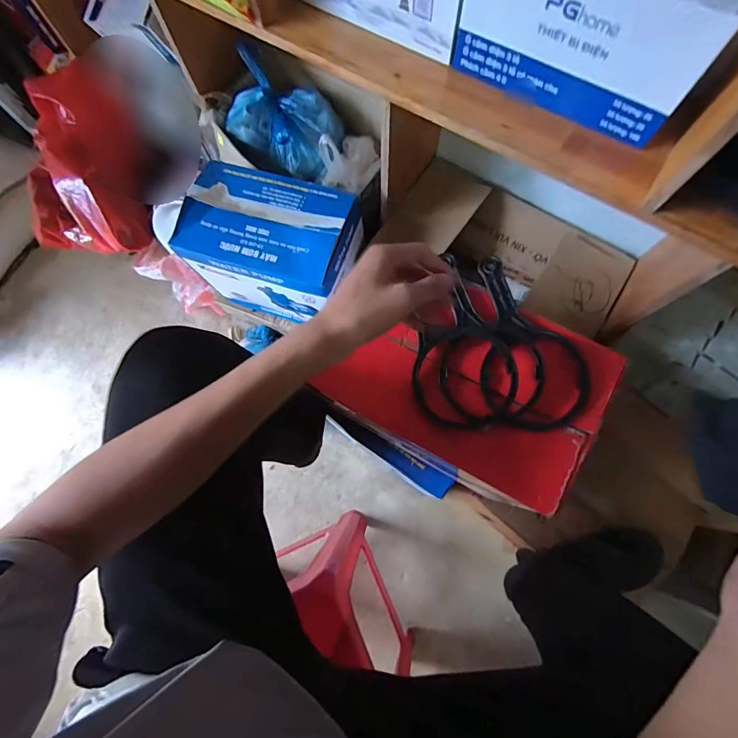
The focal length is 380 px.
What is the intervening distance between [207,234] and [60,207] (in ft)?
2.24

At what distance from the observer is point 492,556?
93.4cm

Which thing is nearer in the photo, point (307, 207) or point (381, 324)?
point (381, 324)

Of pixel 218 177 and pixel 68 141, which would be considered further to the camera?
pixel 68 141

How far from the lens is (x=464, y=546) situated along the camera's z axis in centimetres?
95.8

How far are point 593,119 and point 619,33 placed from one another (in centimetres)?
9.4

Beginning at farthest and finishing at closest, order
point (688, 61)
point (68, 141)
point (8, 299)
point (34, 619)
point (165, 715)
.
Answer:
point (8, 299) → point (68, 141) → point (688, 61) → point (165, 715) → point (34, 619)

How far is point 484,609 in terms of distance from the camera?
892mm

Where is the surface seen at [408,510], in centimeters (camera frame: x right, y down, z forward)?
(10.8, 38.2, 101.8)

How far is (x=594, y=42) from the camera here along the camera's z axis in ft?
1.41

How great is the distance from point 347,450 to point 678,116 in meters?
0.93

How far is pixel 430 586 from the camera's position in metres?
0.95

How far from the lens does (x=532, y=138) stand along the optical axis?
50.8 centimetres

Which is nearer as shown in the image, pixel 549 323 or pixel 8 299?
pixel 549 323

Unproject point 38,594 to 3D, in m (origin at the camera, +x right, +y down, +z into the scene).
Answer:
(-0.200, 0.137, 0.228)

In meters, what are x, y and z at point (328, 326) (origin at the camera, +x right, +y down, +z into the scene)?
(-0.032, -0.033, 0.298)

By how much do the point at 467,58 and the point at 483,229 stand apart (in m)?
0.34

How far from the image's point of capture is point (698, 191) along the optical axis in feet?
1.56

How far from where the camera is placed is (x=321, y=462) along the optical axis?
41.53 inches

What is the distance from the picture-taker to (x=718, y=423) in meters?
0.25

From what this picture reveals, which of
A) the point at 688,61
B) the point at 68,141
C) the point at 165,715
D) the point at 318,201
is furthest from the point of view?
the point at 68,141

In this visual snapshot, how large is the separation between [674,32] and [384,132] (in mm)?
362

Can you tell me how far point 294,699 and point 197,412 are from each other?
0.30m
